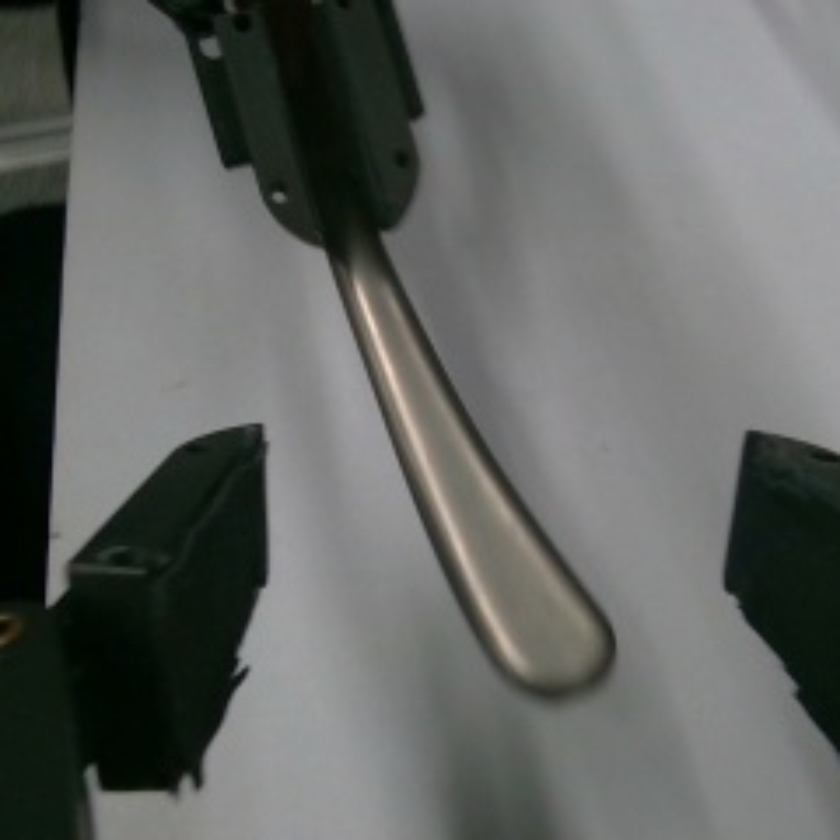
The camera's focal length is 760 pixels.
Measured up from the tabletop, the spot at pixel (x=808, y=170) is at 0.0 centimeters.
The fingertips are 5.7 centimeters off the tabletop.
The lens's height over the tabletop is 16.0 centimeters.
